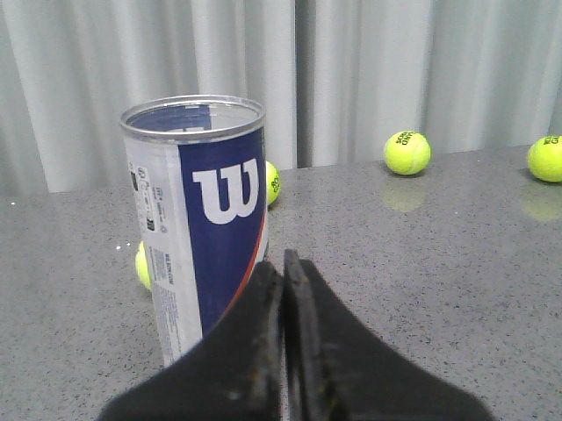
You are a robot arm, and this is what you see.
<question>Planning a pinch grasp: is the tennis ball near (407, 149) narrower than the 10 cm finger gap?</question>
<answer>Yes</answer>
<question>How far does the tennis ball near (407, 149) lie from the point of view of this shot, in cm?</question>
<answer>Looks like 62.4 cm.</answer>
